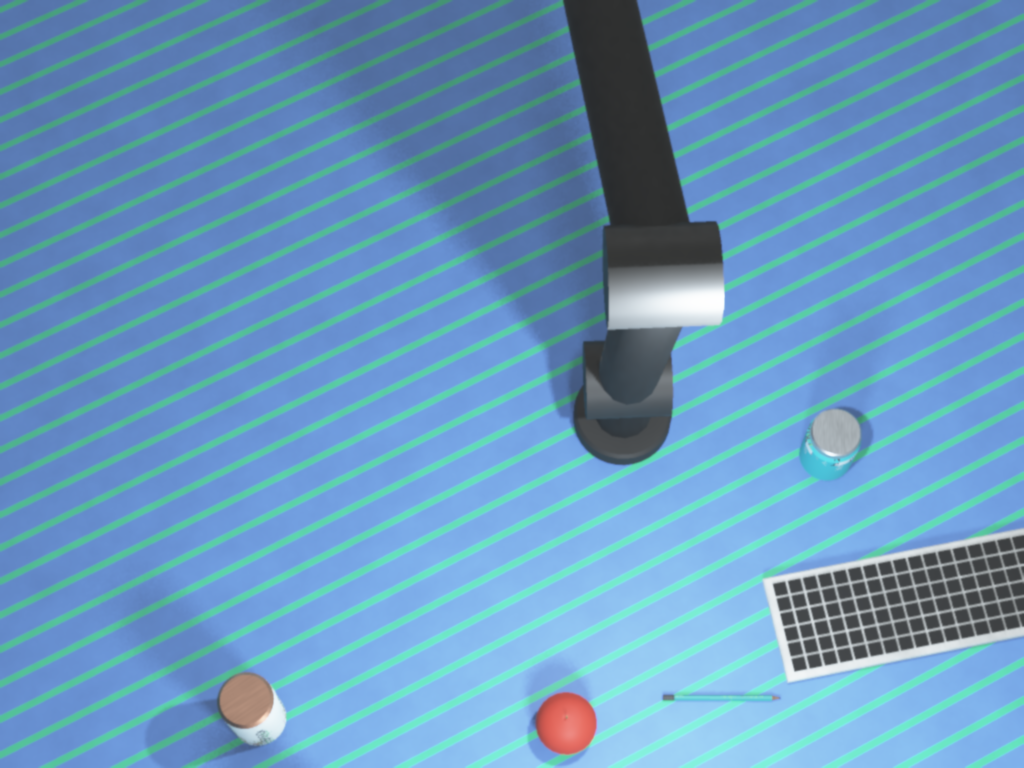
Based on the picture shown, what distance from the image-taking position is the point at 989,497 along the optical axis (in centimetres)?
239.8

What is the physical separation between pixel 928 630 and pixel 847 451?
24.0cm

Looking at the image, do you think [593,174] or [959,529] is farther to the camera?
[593,174]

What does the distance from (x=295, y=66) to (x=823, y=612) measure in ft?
3.365

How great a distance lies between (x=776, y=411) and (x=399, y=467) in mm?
486

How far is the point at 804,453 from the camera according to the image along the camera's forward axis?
2375mm

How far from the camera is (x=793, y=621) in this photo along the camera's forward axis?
232.9 cm

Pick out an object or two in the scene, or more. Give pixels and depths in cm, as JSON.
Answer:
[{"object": "jar", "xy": [830, 444], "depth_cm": 232.1}, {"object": "can", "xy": [251, 708], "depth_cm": 219.4}]

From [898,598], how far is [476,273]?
0.683m

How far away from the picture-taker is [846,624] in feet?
7.636

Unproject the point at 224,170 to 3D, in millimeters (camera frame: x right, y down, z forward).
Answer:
(-386, -287, 2568)

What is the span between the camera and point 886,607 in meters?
2.336

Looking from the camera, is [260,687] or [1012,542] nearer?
[260,687]

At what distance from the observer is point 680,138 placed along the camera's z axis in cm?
257.7

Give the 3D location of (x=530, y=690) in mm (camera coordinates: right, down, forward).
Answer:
(22, 372, 2320)

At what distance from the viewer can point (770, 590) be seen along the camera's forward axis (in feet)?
7.695

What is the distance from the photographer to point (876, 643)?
2.318 m

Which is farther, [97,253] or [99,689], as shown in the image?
[97,253]
